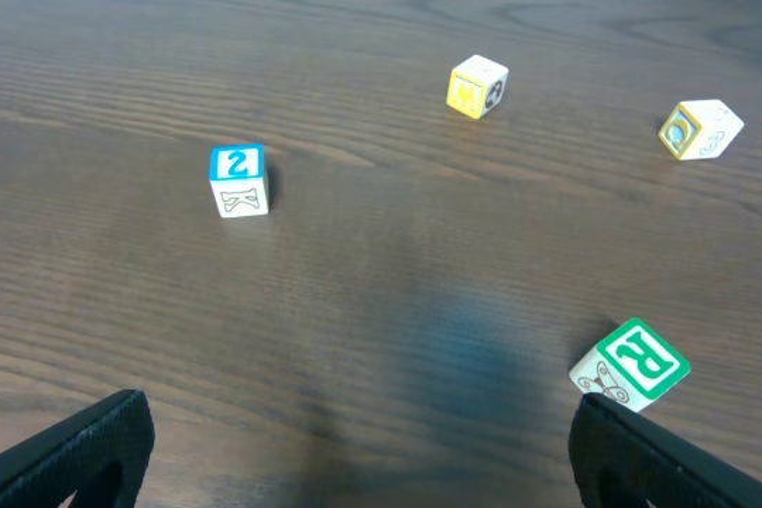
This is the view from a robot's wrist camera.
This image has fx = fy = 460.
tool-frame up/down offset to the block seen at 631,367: 5.4 cm down
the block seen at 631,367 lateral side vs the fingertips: right
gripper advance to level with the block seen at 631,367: 8.0 cm
